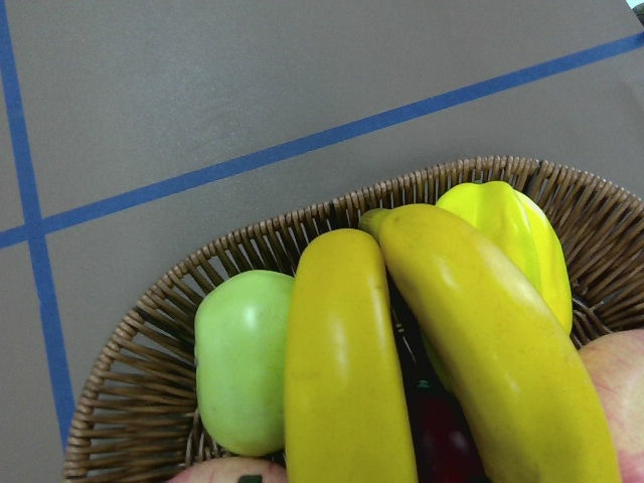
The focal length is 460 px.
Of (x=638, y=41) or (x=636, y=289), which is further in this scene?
(x=638, y=41)

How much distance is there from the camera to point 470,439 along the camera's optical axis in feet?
0.578

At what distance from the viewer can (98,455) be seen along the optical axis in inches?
8.17

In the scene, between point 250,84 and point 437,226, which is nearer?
point 437,226

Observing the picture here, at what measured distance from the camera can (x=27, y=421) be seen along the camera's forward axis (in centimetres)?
23.8

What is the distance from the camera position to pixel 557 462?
0.455 feet

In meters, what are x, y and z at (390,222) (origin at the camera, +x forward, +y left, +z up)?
(0.181, -0.027, 0.007)

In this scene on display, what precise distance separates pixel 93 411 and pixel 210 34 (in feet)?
0.760

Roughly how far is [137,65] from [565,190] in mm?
262

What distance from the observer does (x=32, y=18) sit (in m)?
0.304

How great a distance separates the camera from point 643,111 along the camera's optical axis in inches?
11.33

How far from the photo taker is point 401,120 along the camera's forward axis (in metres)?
0.285

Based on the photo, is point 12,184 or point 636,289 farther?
point 12,184

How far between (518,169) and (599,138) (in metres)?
0.089

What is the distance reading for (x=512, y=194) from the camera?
7.95 inches

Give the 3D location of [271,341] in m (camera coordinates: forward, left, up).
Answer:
(0.180, 0.020, -0.039)

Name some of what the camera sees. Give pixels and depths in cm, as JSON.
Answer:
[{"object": "wicker basket", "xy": [152, 333], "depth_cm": 22.1}, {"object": "green apple", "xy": [243, 352], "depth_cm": 18.0}, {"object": "yellow pepper", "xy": [513, 231], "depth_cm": 19.3}]

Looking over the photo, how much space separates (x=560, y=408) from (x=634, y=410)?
0.162 ft
